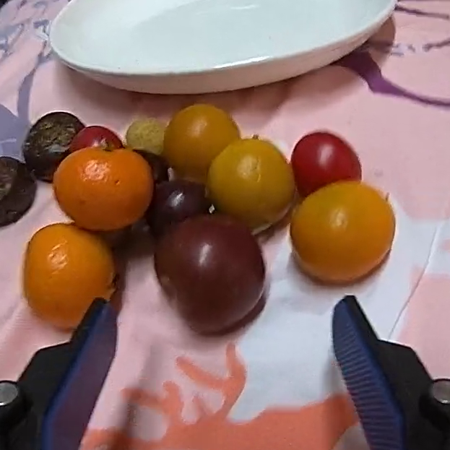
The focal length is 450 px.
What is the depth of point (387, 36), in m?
0.285
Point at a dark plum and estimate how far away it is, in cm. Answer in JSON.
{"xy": [210, 270], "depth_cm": 14.3}
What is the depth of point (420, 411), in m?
0.070
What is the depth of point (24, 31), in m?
0.405
